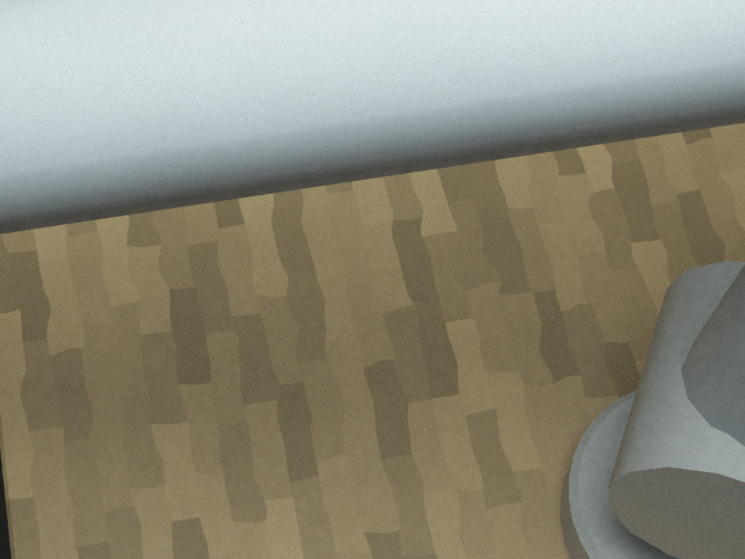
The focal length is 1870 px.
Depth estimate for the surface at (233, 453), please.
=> about 94 cm
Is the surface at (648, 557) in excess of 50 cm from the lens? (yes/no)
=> yes
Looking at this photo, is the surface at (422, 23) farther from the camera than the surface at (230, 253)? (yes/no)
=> no
